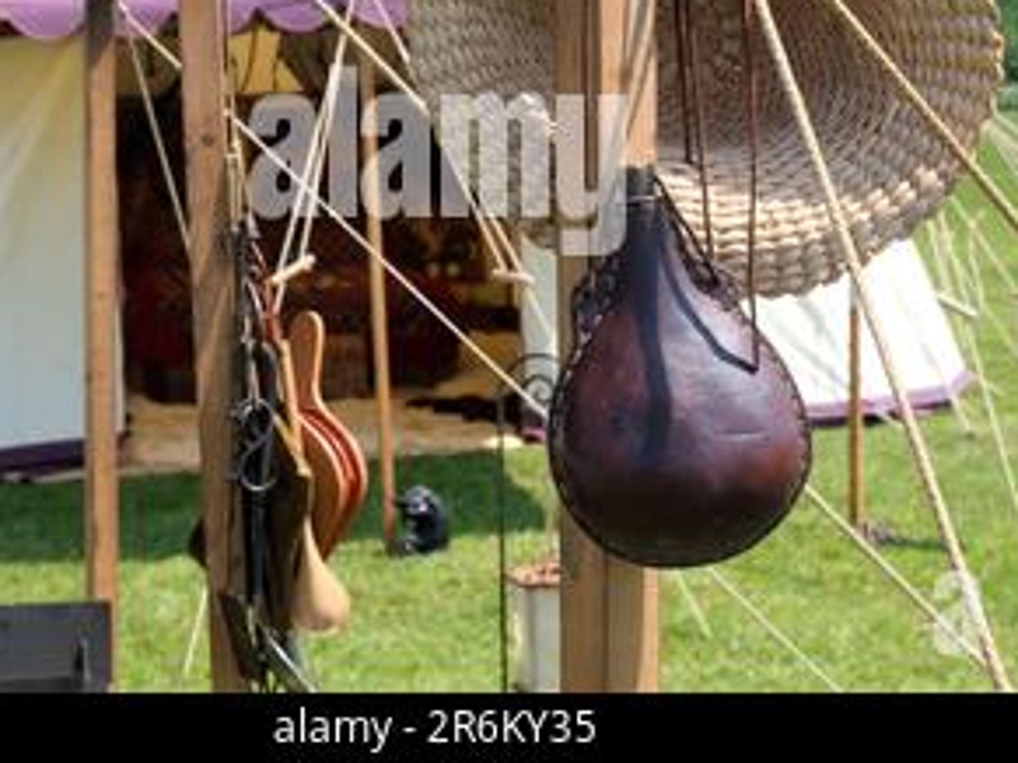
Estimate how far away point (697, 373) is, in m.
1.200
